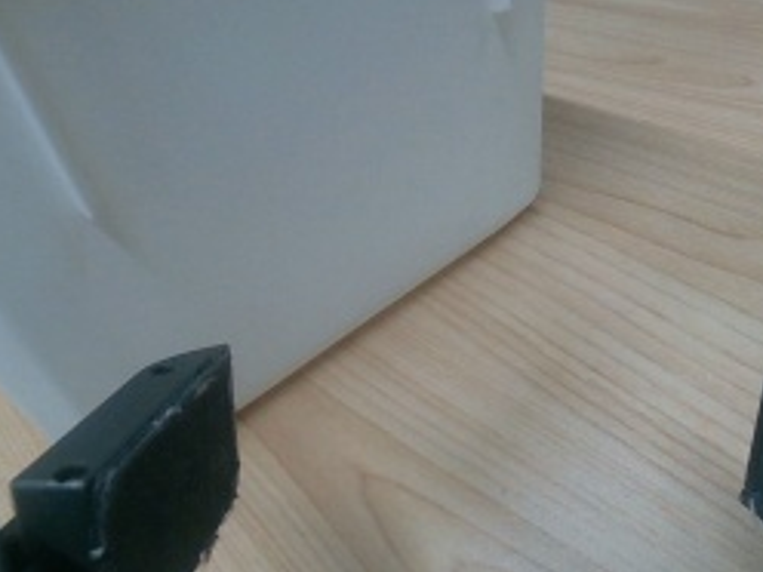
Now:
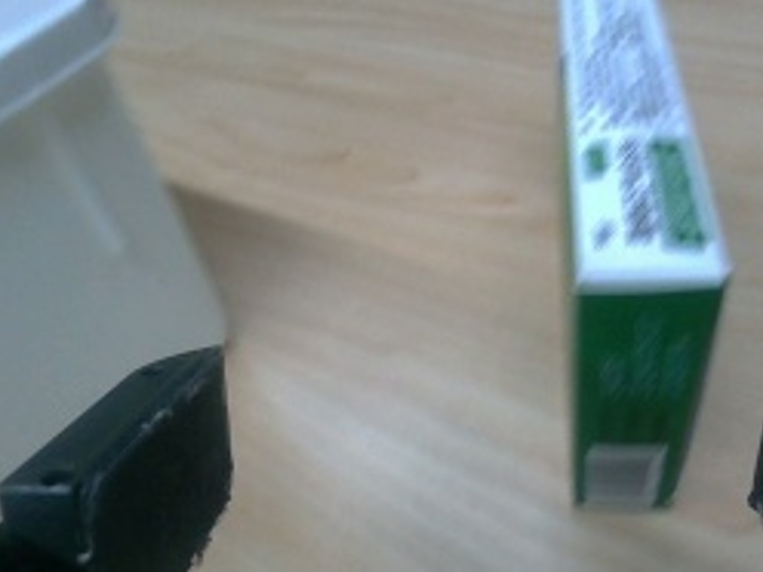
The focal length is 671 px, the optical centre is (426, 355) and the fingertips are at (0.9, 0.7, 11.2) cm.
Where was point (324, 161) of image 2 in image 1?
[633, 64]
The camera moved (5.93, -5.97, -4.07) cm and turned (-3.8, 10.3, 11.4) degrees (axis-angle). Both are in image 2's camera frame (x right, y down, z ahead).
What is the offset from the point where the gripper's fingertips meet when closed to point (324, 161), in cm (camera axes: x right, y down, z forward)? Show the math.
In image 1: (633, 64)
Lens distortion: small
With the camera's turn undone = (633, 64) rotated by (3.8, -10.3, -11.4) degrees = (447, -4)
Parallax in y = -4 - 161 = -165 px
Pixels from centre = -4 - 355 = -359 px
Depth = (focal length * move down - pixels from centre * move ahead) / parallax = (671 * (-5.97) - (-359) * (-4.07)) / (-165) = (-4005.87 - 1461.13) / (-165) = -5467 / (-165) = 33.1 cm
Right of the camera = (x - centre x) * depth / focal length = (324 - 426) * 33.1 / 671 = -5.0 cm
Down from the camera = (y - centre y) * depth / focal length = (161 - 355) * 33.1 / 671 = -9.6 cm
From the fingertips = (right, down, depth) - fingertips = (-5.0, -9.6, 33.1) - (0.9, 0.7, 11.2) = (-5.9, -10.3, 21.9) cm
If I closed now, would that point be between the fingertips? no
